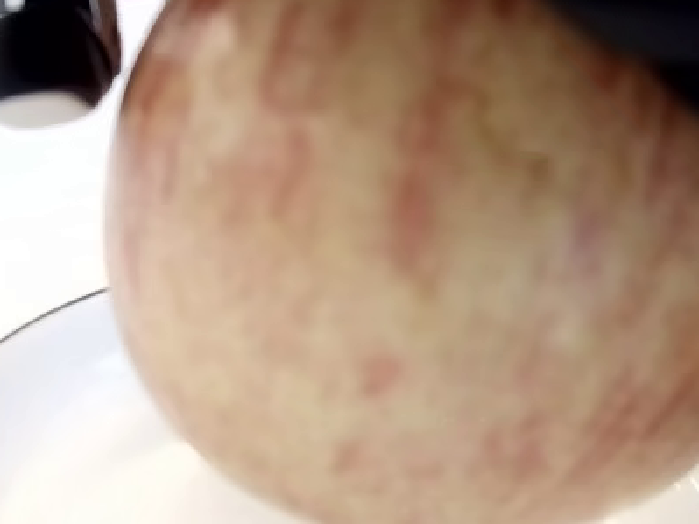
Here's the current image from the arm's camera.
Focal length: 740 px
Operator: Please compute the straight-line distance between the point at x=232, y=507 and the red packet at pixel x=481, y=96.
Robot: not in this picture
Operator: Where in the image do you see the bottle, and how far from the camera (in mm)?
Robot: bottle not visible
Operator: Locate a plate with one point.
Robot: x=27, y=514
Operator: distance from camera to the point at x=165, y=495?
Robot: 149 millimetres
